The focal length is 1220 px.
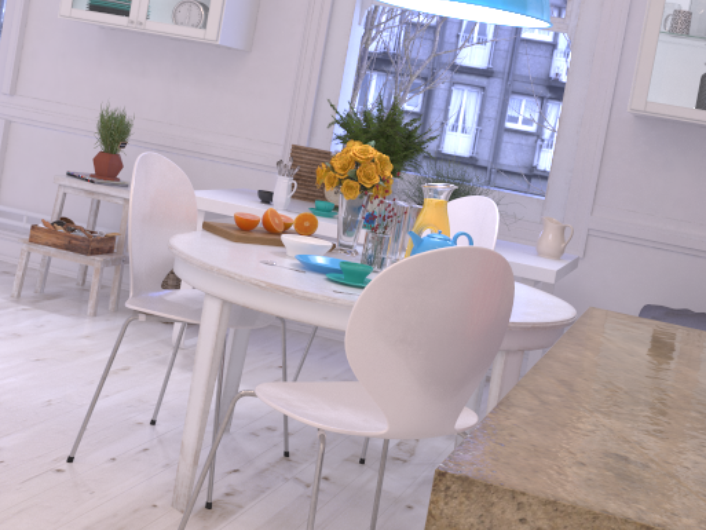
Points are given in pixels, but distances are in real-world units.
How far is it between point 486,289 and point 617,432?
1.43 metres

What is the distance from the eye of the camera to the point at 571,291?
5372 mm

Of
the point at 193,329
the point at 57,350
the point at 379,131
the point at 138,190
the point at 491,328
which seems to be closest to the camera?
the point at 491,328

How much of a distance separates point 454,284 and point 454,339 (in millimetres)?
117

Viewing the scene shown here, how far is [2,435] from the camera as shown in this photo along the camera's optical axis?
11.3 feet

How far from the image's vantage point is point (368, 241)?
339 centimetres

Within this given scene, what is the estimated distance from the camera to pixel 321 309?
9.47ft

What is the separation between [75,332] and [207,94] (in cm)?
149

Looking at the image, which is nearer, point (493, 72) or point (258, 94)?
point (258, 94)

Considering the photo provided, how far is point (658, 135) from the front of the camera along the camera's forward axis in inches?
205

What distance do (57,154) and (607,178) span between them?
2.70 m

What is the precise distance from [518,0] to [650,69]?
1553 mm

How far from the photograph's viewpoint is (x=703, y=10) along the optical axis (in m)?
4.74

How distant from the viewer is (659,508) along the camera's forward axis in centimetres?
87

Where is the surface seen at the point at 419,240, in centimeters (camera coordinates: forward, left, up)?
(335, -18, 7)

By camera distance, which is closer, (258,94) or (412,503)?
(412,503)

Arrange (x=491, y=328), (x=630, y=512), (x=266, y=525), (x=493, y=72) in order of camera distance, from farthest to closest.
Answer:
(x=493, y=72)
(x=266, y=525)
(x=491, y=328)
(x=630, y=512)

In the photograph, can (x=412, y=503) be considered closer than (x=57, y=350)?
Yes

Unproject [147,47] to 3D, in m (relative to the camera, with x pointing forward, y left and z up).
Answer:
(5.87, 1.00, 1.06)

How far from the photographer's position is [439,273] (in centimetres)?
241

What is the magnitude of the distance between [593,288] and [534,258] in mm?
776

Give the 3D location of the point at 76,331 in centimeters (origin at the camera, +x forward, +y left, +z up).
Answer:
(488, 110, -26)

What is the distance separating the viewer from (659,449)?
1.04 metres
